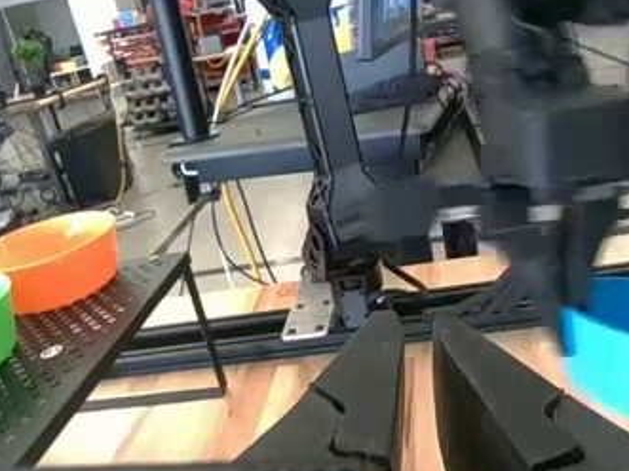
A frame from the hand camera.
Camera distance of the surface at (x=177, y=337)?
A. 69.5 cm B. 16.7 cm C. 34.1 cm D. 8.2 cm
A.
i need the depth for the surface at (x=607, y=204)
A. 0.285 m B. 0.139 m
A.
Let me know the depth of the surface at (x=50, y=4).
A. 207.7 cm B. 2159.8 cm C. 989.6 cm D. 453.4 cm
D.
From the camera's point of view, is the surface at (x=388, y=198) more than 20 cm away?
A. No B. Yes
B.
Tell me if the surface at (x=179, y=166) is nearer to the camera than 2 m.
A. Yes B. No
A.
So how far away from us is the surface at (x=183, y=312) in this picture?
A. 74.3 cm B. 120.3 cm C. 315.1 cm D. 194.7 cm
A.
